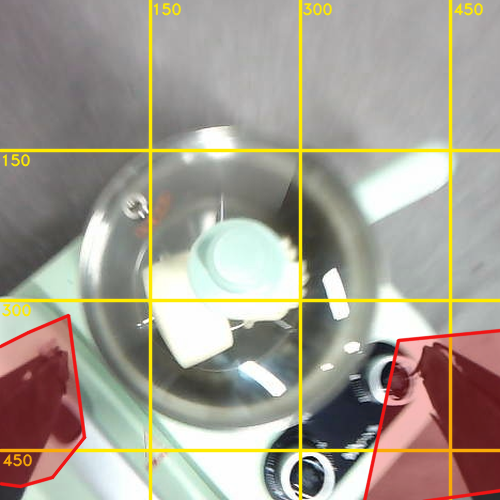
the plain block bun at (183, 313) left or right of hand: left
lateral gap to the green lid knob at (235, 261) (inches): left by 0.2
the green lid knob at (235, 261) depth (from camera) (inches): 8.3
